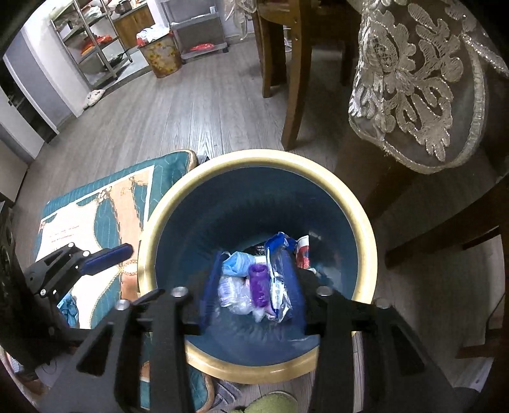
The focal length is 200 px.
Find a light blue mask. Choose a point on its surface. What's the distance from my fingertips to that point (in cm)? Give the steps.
Where the fingertips would meet: at (254, 261), depth ≈ 12.9 cm
Light blue mask: at (236, 264), depth ≈ 34.2 cm
Ahead = object depth − fingertip depth = 34.2 − 12.9 = 21.3 cm
Right of the fingertips ≈ -3.0 cm
Down from the fingertips ≈ 6.5 cm
Distance = √(ahead² + right² + down²) = √(21.3² + (-3.0)² + 6.5²) = 22.5 cm
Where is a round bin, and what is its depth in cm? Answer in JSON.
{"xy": [359, 222], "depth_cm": 17.9}
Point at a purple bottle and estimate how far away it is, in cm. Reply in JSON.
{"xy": [258, 284], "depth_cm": 33.6}
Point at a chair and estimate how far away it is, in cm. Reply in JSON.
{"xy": [296, 79], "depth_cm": 34.7}
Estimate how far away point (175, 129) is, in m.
0.688
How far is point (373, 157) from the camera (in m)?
0.197
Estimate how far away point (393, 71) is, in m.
0.101
